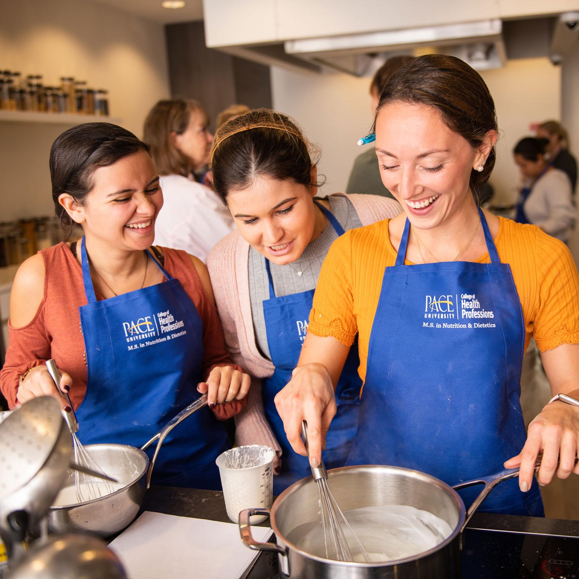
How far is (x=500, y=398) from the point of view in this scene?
3.49 ft

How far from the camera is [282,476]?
143cm

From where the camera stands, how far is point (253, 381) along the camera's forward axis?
1459 millimetres

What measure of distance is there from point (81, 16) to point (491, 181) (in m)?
3.27

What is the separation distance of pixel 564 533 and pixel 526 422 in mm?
2178

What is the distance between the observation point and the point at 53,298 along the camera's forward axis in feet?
4.19

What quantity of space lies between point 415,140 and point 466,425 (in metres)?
0.50

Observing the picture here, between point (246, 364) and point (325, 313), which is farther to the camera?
point (246, 364)

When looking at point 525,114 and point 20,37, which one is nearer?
point 20,37

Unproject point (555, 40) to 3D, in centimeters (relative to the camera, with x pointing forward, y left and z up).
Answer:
(319, -139, 130)

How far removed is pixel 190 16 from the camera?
188 inches

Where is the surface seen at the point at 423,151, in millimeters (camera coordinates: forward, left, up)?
(979, -216, 221)

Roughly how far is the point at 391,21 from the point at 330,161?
2.04 m

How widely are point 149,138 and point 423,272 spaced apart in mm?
1711

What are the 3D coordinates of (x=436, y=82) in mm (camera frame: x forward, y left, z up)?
(993, -239, 337)

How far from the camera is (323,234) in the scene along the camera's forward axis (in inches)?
56.6

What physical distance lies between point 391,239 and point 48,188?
3153 millimetres

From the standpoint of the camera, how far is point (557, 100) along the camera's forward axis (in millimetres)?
4637

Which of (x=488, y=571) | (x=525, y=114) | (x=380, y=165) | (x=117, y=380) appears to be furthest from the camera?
(x=525, y=114)

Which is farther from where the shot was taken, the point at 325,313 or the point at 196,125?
the point at 196,125

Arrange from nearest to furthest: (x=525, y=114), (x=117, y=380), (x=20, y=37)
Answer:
(x=117, y=380)
(x=20, y=37)
(x=525, y=114)

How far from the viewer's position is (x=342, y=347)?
1.17 metres

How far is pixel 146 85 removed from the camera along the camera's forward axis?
188 inches
